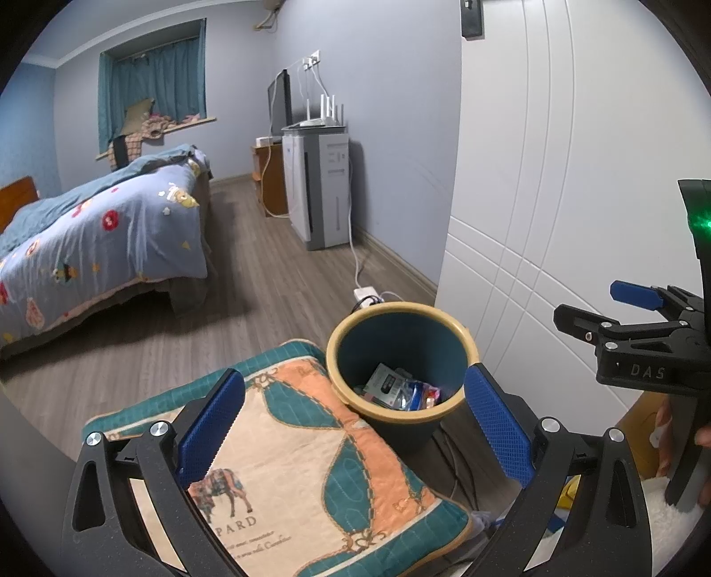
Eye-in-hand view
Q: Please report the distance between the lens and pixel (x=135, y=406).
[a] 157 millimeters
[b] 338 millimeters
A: [b]
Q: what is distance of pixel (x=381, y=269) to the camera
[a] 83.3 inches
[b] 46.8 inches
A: [b]
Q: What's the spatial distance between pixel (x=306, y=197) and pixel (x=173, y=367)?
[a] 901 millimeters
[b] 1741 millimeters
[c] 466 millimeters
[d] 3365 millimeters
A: [a]
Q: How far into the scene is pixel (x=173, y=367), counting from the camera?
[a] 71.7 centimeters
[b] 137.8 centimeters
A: [a]
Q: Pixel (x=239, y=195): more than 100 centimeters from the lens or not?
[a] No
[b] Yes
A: [b]
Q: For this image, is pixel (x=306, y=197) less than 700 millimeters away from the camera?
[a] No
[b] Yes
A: [a]
